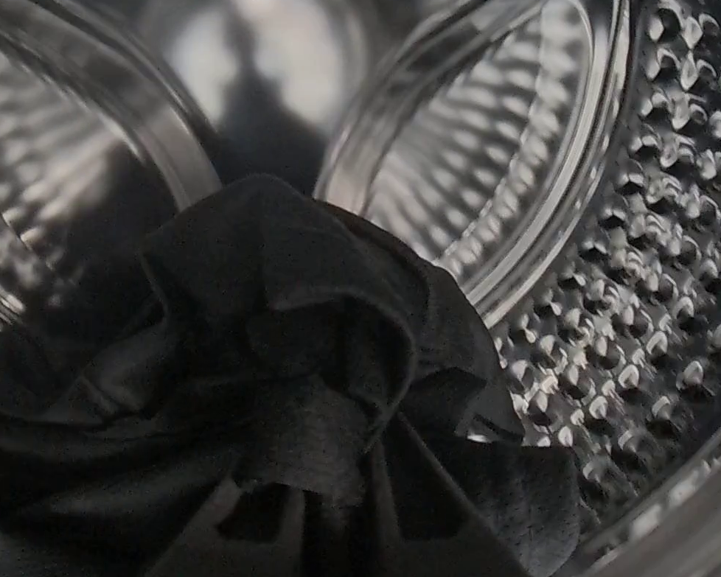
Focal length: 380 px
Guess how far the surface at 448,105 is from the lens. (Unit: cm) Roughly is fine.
Somewhere near 19 centimetres.
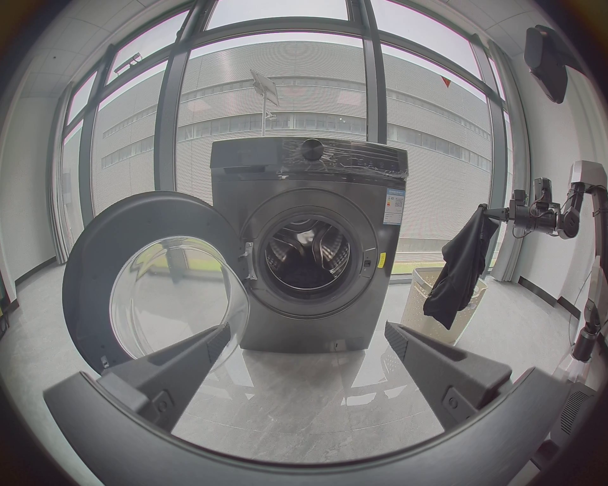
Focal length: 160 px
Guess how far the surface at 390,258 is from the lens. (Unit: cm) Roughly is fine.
Somewhere near 51 centimetres.
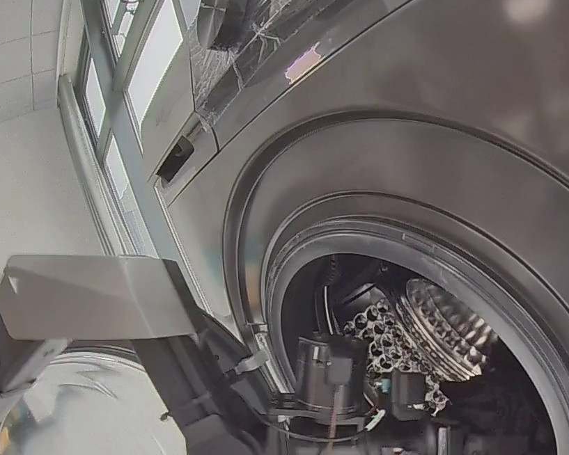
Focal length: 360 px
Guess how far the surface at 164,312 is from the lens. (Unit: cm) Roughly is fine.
Somewhere near 26 centimetres.
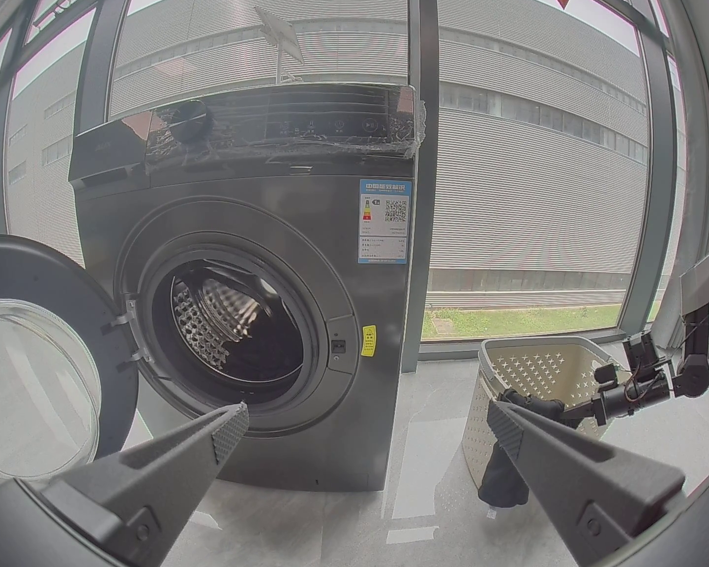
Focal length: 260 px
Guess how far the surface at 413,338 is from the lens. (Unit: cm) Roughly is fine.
Somewhere near 97 centimetres.
